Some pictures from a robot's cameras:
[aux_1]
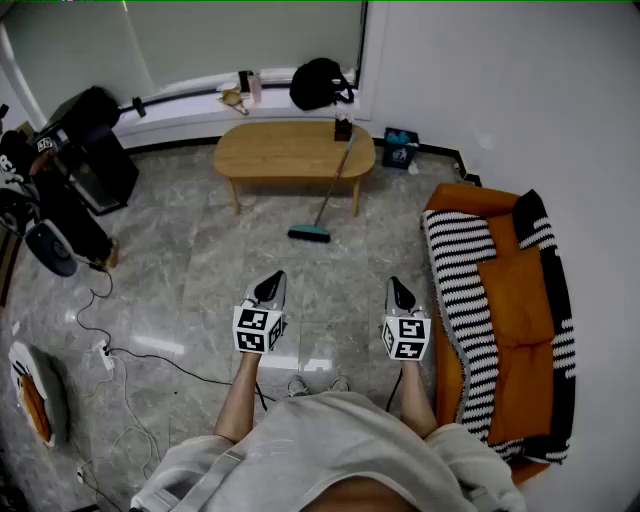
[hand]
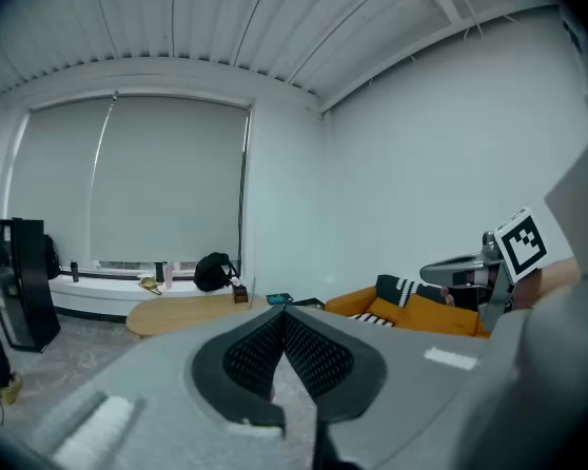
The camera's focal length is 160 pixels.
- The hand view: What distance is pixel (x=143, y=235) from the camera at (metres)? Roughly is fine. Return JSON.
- {"value_m": 1.2}
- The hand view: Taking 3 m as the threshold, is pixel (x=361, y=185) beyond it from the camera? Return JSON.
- {"value": false}
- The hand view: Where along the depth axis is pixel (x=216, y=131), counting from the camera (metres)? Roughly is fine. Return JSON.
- {"value_m": 1.5}
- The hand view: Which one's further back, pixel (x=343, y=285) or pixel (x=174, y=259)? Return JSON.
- {"value": "pixel (x=343, y=285)"}
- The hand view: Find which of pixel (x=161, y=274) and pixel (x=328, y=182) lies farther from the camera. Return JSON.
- {"value": "pixel (x=328, y=182)"}
